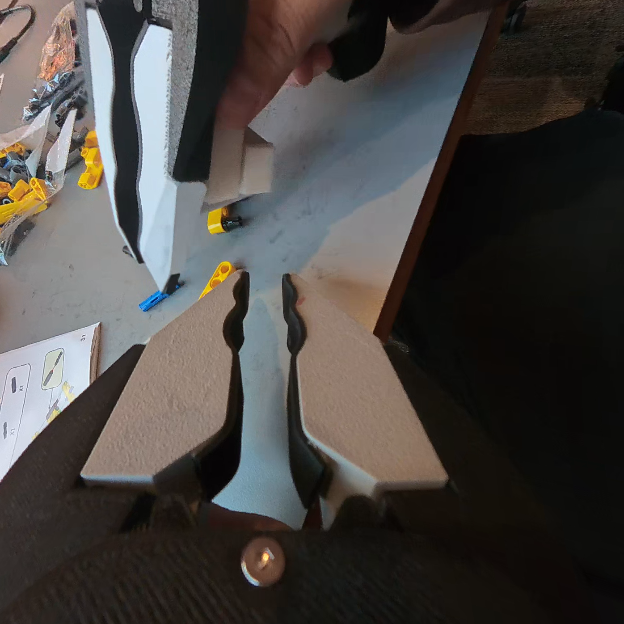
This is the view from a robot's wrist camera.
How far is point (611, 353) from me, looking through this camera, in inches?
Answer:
Somewhere near 8.0 inches.
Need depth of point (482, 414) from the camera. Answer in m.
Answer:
0.230 meters from the camera.
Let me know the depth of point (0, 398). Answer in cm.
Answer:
Its depth is about 18.5 centimeters.
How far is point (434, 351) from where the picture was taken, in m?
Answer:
Its depth is about 0.247 meters.
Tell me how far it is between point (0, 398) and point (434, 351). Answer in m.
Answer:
Just about 0.265 meters.
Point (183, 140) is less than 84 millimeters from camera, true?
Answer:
no
